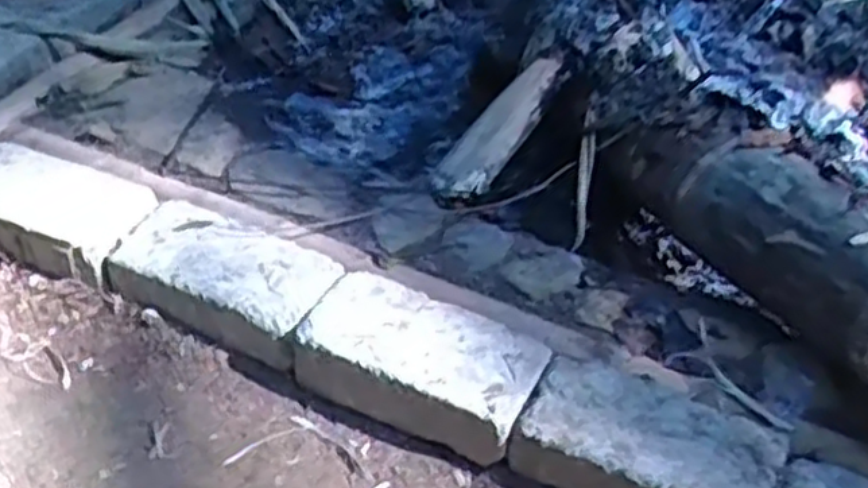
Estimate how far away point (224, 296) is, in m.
0.88
